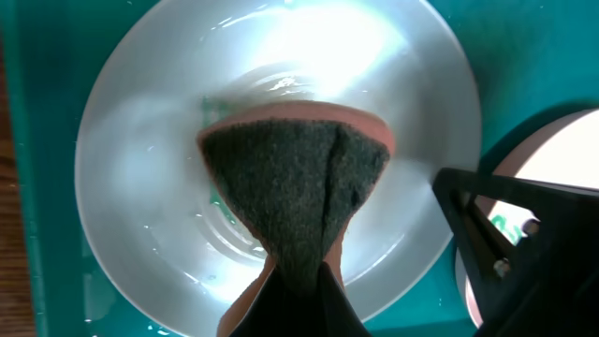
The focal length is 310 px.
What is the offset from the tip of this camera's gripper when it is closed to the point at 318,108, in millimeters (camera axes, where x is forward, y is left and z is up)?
(55, -9, 64)

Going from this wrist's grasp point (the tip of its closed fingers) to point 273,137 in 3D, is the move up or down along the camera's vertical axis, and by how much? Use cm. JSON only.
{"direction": "up", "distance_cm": 4.4}

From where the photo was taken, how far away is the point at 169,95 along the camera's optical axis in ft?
0.442

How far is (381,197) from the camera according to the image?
0.593ft

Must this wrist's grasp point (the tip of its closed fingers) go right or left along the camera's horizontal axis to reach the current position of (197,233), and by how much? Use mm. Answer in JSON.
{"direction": "left", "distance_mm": 54}

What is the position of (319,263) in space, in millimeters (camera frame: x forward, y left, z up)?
(82, -5, -25)

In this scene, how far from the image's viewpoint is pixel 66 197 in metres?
0.137

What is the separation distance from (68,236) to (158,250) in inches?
1.59

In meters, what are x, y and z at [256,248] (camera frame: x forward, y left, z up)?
(0.164, 0.024, -0.043)

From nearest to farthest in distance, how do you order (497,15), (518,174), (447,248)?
1. (497,15)
2. (518,174)
3. (447,248)

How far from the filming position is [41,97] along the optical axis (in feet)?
0.394

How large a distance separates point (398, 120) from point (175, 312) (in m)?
0.163

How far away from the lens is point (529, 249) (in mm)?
117

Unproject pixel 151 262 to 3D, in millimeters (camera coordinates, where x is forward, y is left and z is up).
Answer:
(157, 78, -49)

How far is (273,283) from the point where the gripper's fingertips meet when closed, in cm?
2.1

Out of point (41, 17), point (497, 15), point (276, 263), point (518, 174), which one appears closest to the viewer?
point (276, 263)

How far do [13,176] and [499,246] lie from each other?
0.721ft

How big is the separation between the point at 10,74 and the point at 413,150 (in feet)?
0.612

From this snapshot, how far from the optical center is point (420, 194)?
0.185 m

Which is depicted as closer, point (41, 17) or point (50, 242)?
point (41, 17)

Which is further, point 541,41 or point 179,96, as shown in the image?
point 541,41

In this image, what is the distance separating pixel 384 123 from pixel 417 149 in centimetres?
2.8

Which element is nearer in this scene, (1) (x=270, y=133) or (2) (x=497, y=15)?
(1) (x=270, y=133)

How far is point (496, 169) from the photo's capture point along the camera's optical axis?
0.194 m

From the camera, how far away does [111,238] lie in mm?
148

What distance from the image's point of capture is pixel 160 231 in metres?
0.155

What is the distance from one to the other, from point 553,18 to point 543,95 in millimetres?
43
